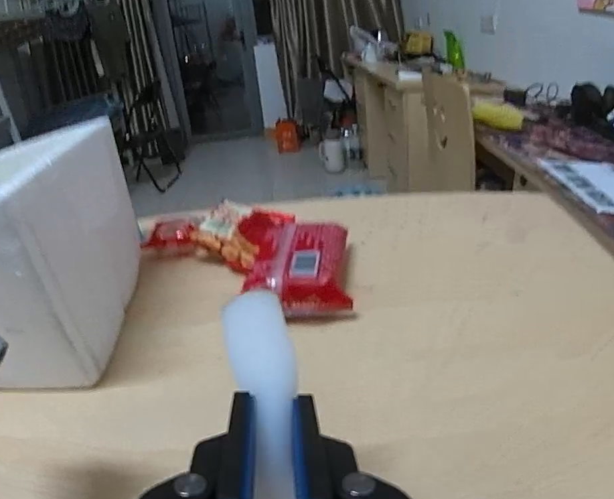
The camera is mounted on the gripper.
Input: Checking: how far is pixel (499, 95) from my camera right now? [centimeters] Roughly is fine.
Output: Roughly 140 centimeters.
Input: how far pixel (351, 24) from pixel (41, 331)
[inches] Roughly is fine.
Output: The distance is about 139 inches.
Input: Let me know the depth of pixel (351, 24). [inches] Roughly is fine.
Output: Maybe 122 inches.
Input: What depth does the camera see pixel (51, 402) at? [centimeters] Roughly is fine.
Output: I'd estimate 25 centimeters.
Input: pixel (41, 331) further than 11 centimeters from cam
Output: Yes.
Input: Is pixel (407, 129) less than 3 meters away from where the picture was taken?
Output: Yes.
